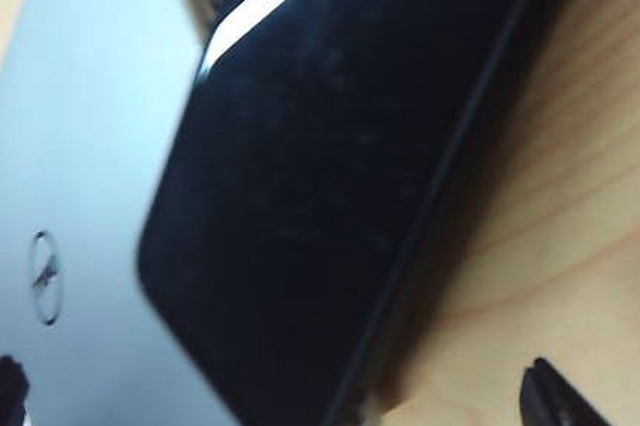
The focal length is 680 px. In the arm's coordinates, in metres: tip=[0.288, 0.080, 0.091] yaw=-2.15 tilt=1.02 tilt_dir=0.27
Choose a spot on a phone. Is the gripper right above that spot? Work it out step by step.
Phone: pixel (378, 92)
Where the gripper would land: (536, 322)
Error right in the image ≈ -0.018 m
Error up in the image ≈ 0.044 m
Image right, in the arm's axes = (cos(yaw), sin(yaw)) = (cos(-2.15), sin(-2.15)) = (-0.547, -0.837)
Image up, in the arm's axes = (-sin(yaw), cos(yaw)) = (0.837, -0.547)
Move = error right × image right + error up × image up = -0.018 × (-0.547, -0.837) + 0.044 × (0.837, -0.547) = (0.047, -0.009) m
New position = tip + move = (0.288, 0.080) + (0.047, -0.009) = (0.335, 0.071) m
Length of the move = √(0.047² + (-0.009)²) = 0.048 m
Lined up (within 0.02 m)? 0.048 ≥ 0.02, so no
